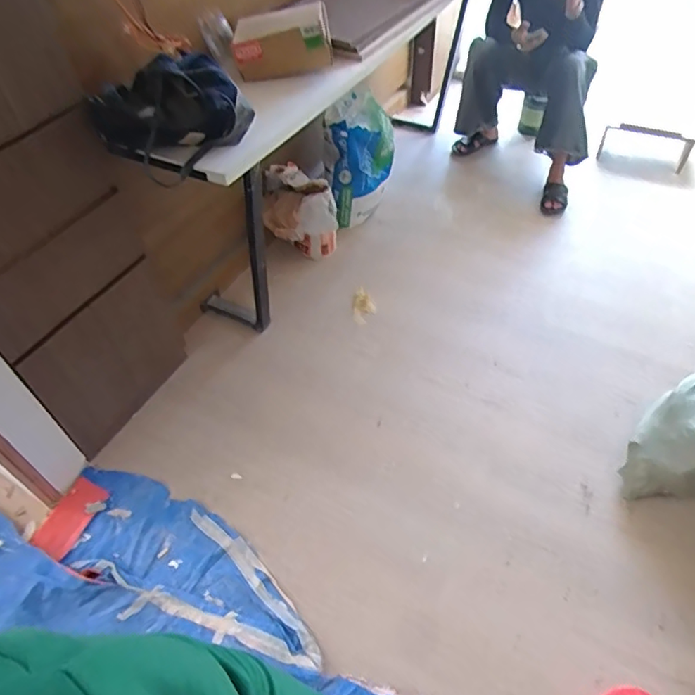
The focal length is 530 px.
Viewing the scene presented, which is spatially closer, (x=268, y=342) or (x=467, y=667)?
(x=467, y=667)

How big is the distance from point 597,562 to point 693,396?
20.45 inches

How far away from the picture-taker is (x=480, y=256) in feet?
7.143

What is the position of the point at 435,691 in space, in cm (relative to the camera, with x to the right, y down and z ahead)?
(20.7, 80.8, 124.6)

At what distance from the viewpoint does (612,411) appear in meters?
1.681

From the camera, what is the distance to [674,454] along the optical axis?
1.409 metres

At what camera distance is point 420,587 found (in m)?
1.384

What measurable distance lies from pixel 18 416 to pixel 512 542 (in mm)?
1342

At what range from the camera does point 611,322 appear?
1887 mm

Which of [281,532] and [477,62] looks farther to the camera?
[477,62]

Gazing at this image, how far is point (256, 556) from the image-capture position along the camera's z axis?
4.756ft

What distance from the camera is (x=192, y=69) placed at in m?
1.206

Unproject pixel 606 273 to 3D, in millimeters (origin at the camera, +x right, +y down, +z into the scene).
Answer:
(991, -285, 2037)

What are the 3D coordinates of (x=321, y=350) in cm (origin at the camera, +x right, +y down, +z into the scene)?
(-9.5, 1.1, 192.0)

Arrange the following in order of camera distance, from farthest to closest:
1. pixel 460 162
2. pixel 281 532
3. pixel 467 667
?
1. pixel 460 162
2. pixel 281 532
3. pixel 467 667

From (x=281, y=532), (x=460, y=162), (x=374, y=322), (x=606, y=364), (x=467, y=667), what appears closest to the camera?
(x=467, y=667)

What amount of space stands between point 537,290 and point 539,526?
0.908 meters

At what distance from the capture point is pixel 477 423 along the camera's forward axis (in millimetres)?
1672

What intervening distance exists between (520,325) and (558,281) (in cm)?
26.2

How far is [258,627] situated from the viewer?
52.33 inches

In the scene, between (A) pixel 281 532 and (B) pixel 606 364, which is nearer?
(A) pixel 281 532

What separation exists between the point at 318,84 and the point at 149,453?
1233 millimetres

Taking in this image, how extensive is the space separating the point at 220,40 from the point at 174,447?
1.221 m
